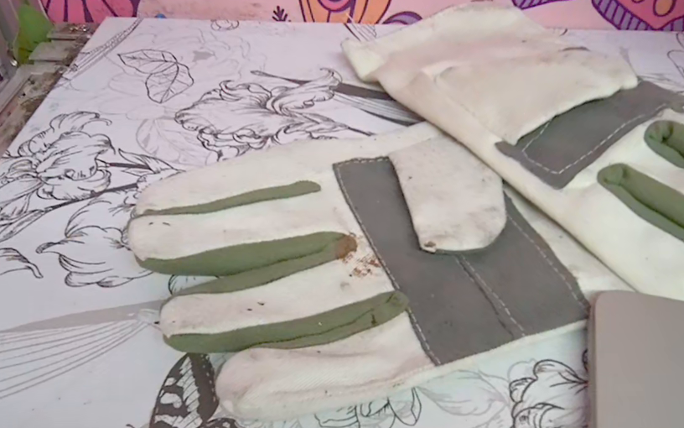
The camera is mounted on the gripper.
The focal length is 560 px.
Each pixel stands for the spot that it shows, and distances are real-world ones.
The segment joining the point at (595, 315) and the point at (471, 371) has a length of 5.2 cm.
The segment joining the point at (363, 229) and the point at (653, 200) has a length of 12.0 cm.
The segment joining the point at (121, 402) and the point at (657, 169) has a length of 23.3 cm.
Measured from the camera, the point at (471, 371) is 19.9 cm away.
